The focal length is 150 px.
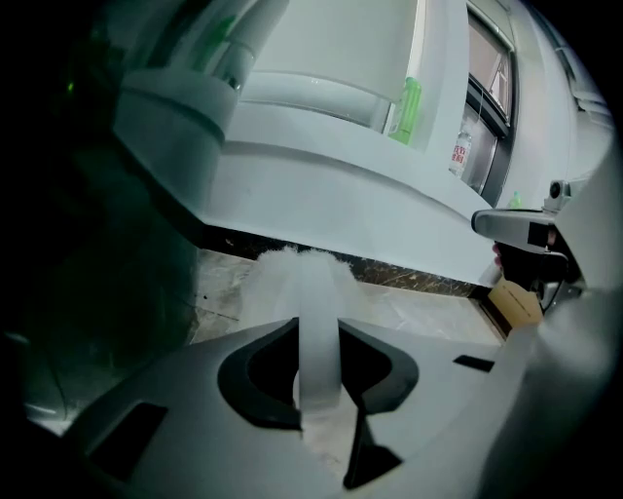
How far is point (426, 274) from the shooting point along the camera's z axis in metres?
0.465

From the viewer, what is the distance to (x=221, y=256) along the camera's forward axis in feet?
1.376

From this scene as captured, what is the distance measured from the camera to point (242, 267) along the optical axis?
0.408m

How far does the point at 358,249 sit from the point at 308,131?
13.23 inches

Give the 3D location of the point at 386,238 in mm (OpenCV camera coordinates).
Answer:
(223, -27, 411)

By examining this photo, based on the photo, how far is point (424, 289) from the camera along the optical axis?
1.638 ft

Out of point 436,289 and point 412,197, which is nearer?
point 412,197

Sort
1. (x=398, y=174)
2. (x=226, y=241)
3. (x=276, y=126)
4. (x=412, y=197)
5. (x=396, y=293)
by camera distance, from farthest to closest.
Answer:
(x=396, y=293) → (x=226, y=241) → (x=412, y=197) → (x=398, y=174) → (x=276, y=126)

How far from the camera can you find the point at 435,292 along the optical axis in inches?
20.03

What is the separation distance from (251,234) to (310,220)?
0.562ft

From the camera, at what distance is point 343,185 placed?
349 millimetres

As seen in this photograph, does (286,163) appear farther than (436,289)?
No

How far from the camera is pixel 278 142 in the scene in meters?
0.286

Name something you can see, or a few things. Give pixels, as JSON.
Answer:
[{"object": "handle", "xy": [317, 327]}]

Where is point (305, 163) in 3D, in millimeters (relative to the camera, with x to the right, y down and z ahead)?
(-17, -202, 324)

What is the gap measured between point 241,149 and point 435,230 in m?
0.612

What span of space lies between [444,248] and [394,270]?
211 mm

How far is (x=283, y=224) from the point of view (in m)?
0.398
